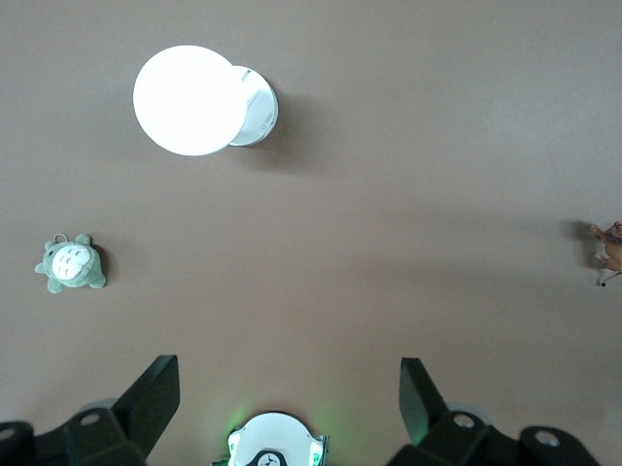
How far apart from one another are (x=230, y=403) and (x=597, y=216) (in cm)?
73.8

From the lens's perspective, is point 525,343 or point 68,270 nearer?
point 68,270

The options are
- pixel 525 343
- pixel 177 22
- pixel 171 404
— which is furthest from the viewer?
pixel 525 343

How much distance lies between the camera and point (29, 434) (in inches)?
3.91

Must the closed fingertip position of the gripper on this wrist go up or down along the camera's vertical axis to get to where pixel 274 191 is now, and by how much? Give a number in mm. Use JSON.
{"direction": "up", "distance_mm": 139}

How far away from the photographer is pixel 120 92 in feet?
2.001

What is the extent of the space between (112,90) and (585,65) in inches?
29.30

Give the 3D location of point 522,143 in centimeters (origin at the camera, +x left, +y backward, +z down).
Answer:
(-33.4, -59.9, -15.1)

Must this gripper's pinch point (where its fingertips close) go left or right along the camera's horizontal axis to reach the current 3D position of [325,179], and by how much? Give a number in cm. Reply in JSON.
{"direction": "right", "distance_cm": 2.9}

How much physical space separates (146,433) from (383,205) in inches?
21.63

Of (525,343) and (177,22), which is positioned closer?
(177,22)

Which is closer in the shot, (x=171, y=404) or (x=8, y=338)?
(x=171, y=404)

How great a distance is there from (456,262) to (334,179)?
254 millimetres

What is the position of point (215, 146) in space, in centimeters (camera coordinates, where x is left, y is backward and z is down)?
(10.5, -39.9, -9.7)

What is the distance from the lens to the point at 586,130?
590 mm

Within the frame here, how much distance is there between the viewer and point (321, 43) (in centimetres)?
57.9

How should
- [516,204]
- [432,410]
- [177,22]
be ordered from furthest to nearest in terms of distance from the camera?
[516,204], [177,22], [432,410]

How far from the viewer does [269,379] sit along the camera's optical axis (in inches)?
28.28

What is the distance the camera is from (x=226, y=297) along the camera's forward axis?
2.242ft

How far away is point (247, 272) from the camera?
670 mm

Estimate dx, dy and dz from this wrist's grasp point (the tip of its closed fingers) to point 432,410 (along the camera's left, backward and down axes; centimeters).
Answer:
(-4.7, 4.9, -0.9)

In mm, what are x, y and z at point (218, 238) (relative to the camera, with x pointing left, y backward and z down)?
(168, -659, 2)

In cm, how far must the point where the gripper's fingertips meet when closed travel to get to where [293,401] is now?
61.9

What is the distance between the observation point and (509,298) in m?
0.659

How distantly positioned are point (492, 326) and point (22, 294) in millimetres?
870

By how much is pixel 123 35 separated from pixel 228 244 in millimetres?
371

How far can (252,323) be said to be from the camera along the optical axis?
693 millimetres
